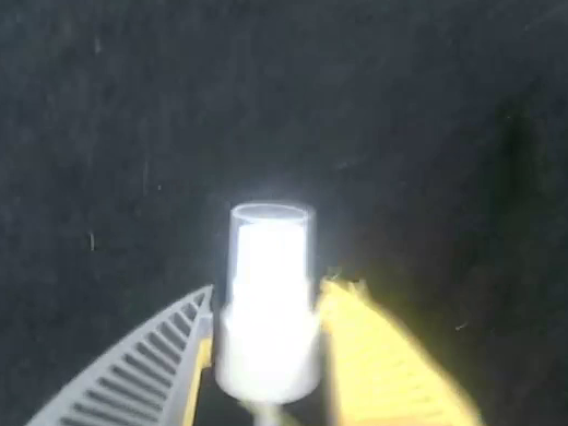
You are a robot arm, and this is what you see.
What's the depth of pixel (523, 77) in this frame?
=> 107 mm.
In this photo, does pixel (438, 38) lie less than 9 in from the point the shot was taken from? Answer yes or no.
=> Yes.
